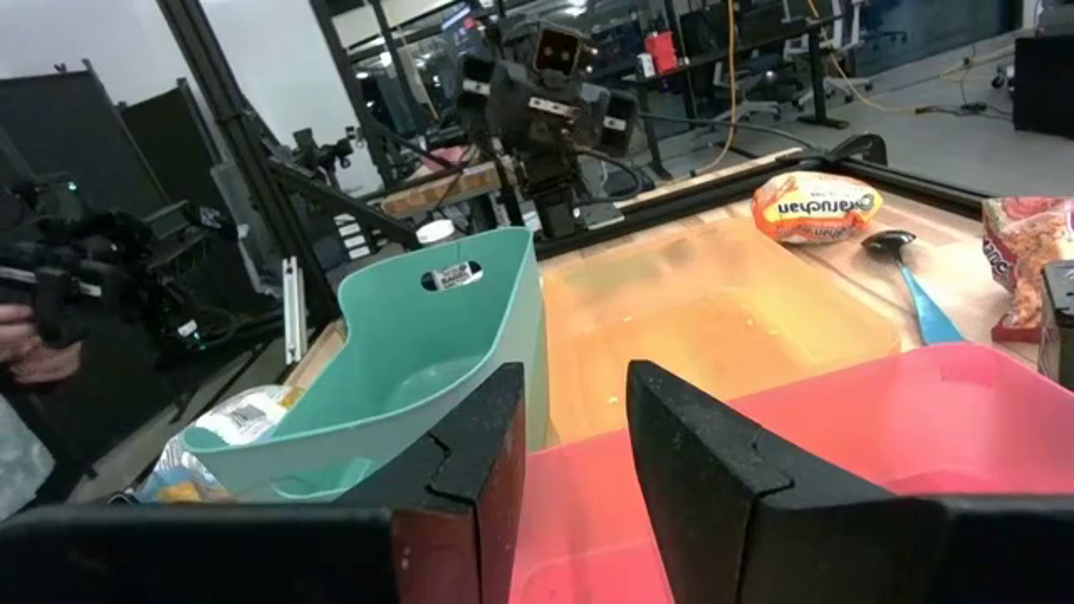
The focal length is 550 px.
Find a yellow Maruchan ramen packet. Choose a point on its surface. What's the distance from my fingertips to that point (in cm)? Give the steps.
Where the fingertips would meet: pixel (589, 395), depth: about 10.9 cm
Yellow Maruchan ramen packet: pixel (814, 207), depth: about 52.7 cm
Ahead = object depth - fingertip depth = 52.7 - 10.9 = 41.8 cm
Right of the fingertips: about 26.0 cm
Down from the fingertips: about -11.2 cm
Total distance = sqrt(ahead^2 + right^2 + down^2) = sqrt(41.8^2 + 26.0^2 + (-11.2)^2) = 50.5 cm
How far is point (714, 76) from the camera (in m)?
3.732
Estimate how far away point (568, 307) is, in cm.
59.5
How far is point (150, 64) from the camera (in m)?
3.279
